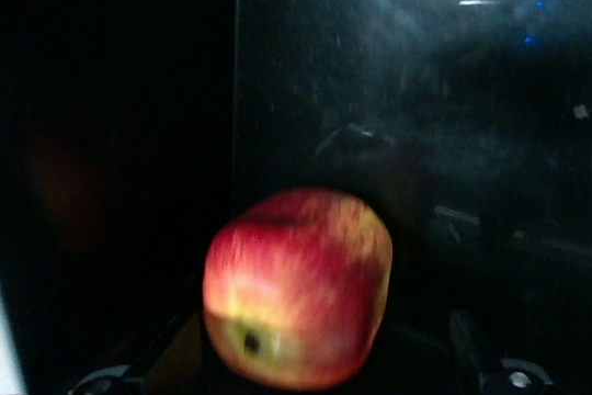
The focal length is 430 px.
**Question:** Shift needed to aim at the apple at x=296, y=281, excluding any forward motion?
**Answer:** left by 8 mm, up by 26 mm

